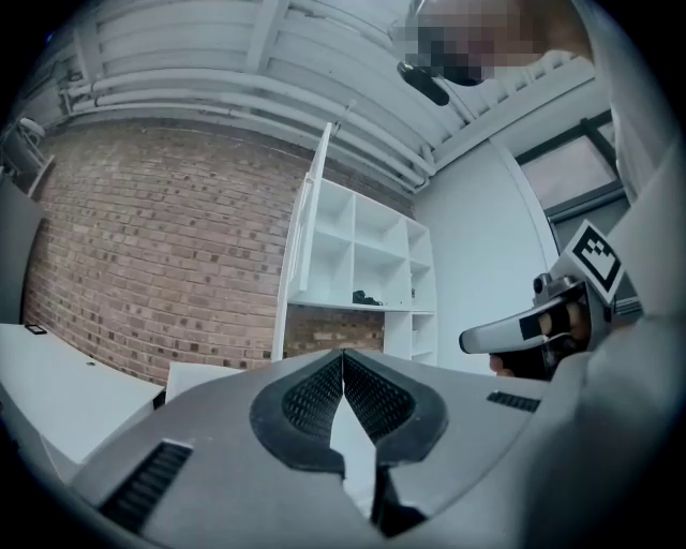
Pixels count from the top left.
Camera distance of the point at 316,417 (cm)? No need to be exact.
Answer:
7 cm
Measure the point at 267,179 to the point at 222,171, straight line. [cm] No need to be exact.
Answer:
31 cm
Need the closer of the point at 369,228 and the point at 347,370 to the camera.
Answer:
the point at 347,370
